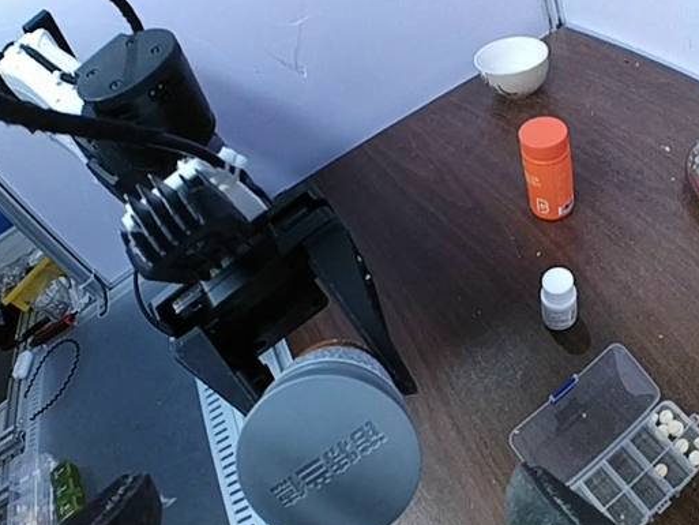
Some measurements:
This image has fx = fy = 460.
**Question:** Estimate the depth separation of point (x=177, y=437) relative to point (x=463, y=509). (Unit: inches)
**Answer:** Behind point (x=463, y=509), at a greater camera distance, sits point (x=177, y=437), by 6.2 inches.

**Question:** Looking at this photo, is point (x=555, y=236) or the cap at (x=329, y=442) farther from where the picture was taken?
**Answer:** Between point (x=555, y=236) and the cap at (x=329, y=442), the one lying at greater depth is point (x=555, y=236).

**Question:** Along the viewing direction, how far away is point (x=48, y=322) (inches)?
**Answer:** The scene depth at point (x=48, y=322) is 31.3 inches.

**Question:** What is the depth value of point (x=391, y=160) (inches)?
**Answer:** In camera coordinates, point (x=391, y=160) has a depth of 26.5 inches.

